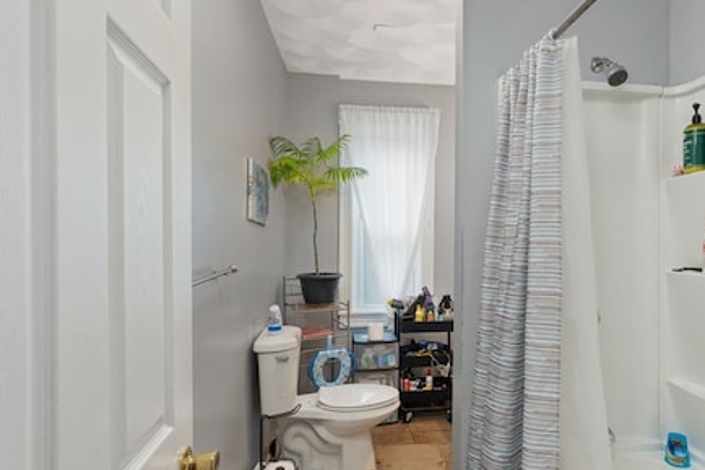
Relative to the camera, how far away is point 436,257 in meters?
3.42

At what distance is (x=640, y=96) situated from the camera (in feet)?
5.16

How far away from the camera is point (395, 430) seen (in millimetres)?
2872

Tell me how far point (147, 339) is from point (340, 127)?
2.89m

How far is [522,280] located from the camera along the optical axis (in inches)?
47.8

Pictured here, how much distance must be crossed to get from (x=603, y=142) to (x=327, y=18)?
5.77ft

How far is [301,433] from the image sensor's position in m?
2.28

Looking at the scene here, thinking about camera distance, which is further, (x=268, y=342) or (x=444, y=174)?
(x=444, y=174)

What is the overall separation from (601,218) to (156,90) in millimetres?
1596

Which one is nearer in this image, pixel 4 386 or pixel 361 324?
pixel 4 386

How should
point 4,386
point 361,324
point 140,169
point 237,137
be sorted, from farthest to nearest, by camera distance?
point 361,324, point 237,137, point 140,169, point 4,386

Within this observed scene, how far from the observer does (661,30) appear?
1.63 meters

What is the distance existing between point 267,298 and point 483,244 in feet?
4.95

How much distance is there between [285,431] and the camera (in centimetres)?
227

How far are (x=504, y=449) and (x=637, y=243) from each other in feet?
3.34

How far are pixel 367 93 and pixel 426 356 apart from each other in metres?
2.15

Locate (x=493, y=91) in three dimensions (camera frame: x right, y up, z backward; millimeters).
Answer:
(572, 567, -1608)

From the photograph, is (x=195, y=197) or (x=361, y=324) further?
(x=361, y=324)

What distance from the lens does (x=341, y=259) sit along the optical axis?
337 centimetres

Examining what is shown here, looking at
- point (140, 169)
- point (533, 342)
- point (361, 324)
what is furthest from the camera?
point (361, 324)

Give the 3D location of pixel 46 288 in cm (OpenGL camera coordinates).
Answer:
(-28, -5, -43)

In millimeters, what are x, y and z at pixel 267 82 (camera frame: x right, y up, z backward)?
(-489, 925, -2680)

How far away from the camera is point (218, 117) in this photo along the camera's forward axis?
5.66 feet
